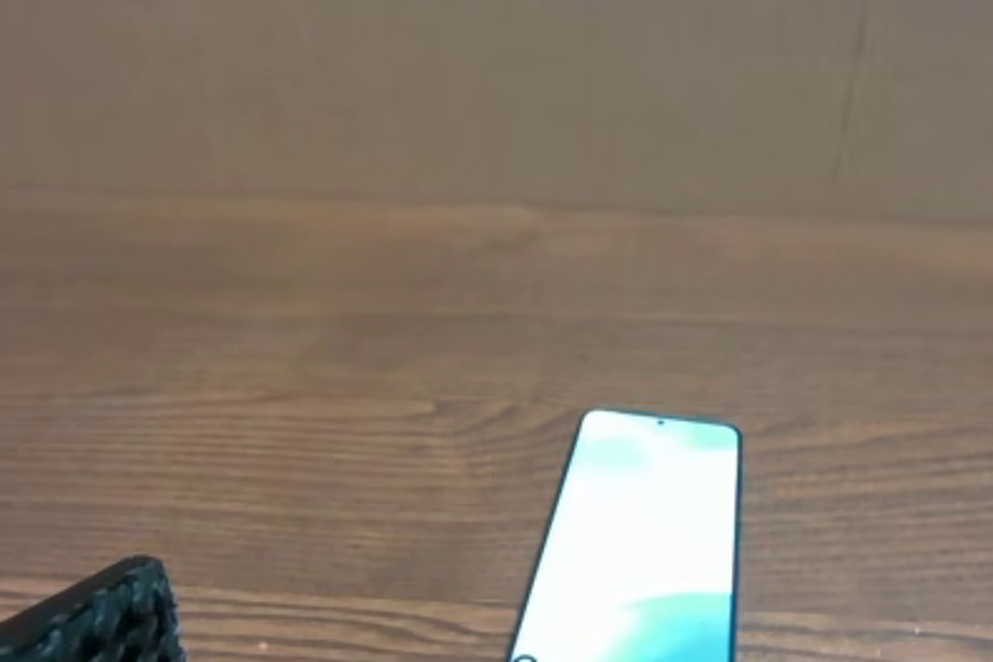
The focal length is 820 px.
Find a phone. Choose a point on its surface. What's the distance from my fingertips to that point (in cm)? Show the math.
Where the fingertips would meet: at (567, 601), depth ≈ 9.5 cm
Phone: at (630, 575), depth ≈ 30.1 cm
Forward = object depth − fingertip depth = 30.1 − 9.5 = 20.6 cm
Right of the fingertips ≈ 2.1 cm
Down from the fingertips ≈ 6.3 cm
Straight-line distance = √(forward² + right² + down²) = √(20.6² + 2.1² + 6.3²) = 21.6 cm
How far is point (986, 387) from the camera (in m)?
0.424
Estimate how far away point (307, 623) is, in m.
0.292
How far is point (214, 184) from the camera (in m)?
0.619
